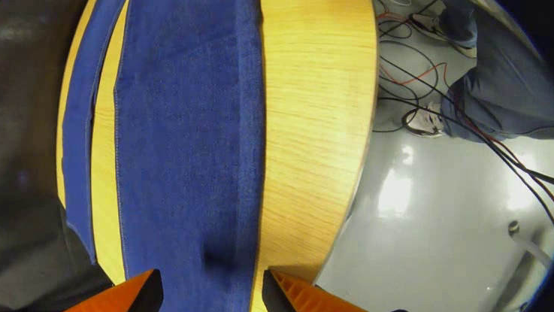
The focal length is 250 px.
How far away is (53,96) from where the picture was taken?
50.2 centimetres

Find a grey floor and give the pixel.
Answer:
(431, 226)

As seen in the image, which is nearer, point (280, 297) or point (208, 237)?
point (280, 297)

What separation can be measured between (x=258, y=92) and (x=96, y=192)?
1.016 ft

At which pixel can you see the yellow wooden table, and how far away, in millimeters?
(311, 92), 115 millimeters

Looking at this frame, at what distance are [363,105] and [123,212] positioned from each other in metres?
0.25

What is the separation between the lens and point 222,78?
0.14 m

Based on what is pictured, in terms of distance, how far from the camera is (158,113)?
17.2 cm

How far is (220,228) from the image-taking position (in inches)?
5.50

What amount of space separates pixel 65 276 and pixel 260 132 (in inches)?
40.22

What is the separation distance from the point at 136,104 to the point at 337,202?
19.4 cm

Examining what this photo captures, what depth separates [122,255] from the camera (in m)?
0.23

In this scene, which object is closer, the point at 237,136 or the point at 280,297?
the point at 280,297

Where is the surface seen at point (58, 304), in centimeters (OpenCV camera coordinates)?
(-83.1, 68.2, 47.1)

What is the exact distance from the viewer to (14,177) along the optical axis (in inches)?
15.79

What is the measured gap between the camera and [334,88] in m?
0.11

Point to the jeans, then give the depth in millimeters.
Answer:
(184, 129), 155 millimeters

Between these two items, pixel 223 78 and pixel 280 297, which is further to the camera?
pixel 223 78

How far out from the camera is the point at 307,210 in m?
0.12

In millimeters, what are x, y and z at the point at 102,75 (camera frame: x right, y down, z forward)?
(-239, -144, 264)
